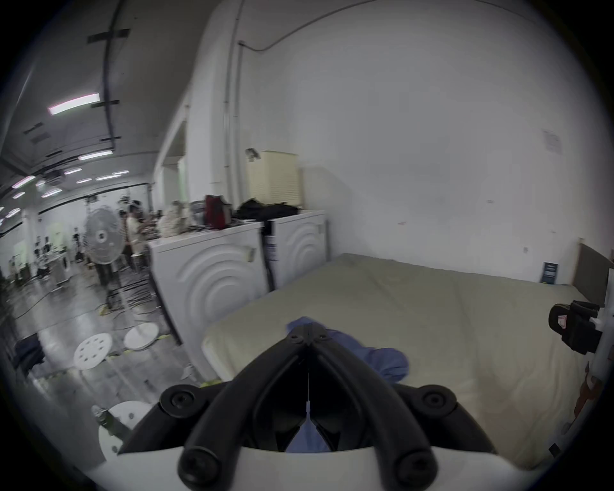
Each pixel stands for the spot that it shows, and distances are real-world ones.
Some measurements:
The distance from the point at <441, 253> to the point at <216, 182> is 2.06 meters.
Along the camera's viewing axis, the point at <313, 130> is 1.50 meters out.
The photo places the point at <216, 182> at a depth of 1.61 meters.
